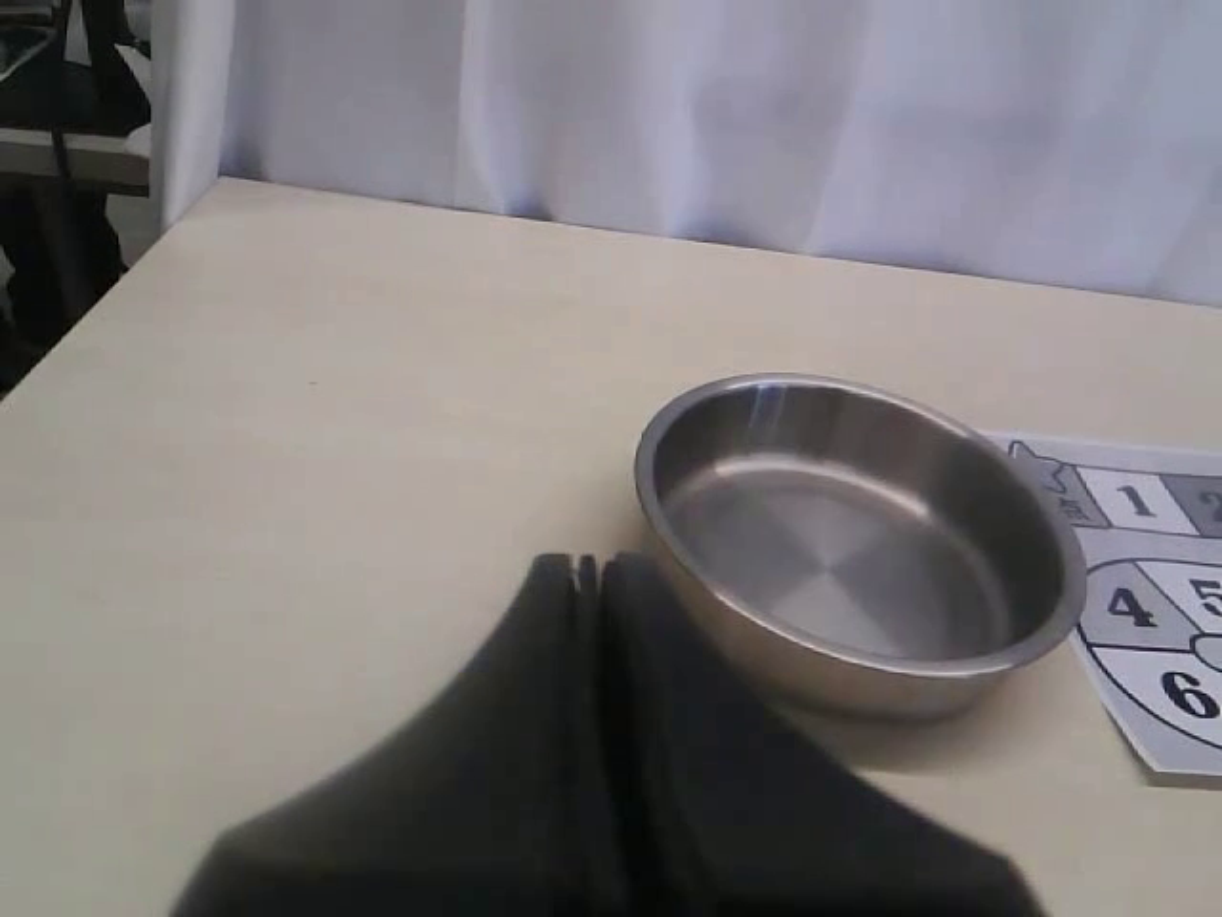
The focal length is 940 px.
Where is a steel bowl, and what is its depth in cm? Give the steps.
Location: (659, 518)
Opposite edges: (636, 483), (1076, 617)
Span in the image = √((1076 - 636)² + (617 - 483)²) = 460 px
Real span ≈ 16.7 cm
Distance = focal length × real span / span in the image = 940 × 16.7 / 460 = 34.1 cm
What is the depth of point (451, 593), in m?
0.369
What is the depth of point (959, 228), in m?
0.671
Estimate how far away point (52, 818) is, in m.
0.275
